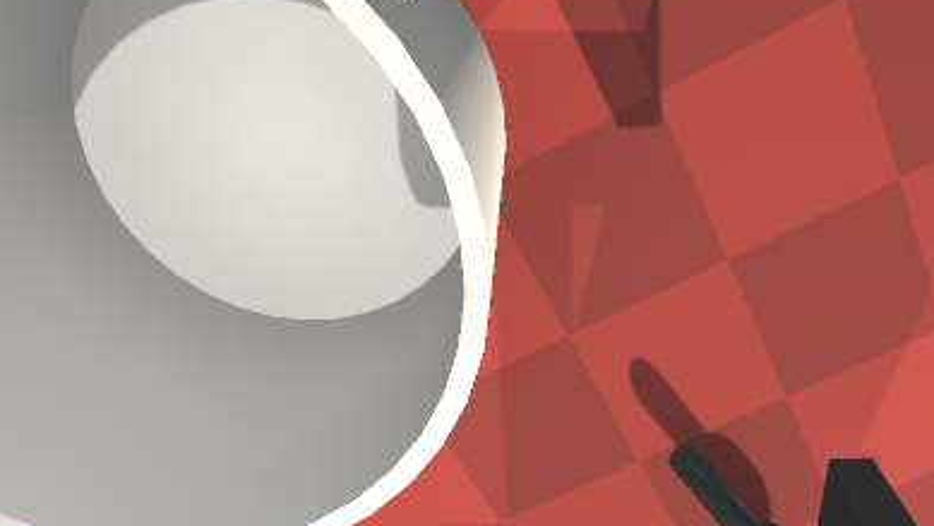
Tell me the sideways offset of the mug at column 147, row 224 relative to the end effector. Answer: 8.3 centimeters left.
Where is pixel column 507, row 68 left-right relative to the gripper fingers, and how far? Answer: 0.9 centimeters left.
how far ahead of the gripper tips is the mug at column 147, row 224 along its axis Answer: 3.4 centimeters.
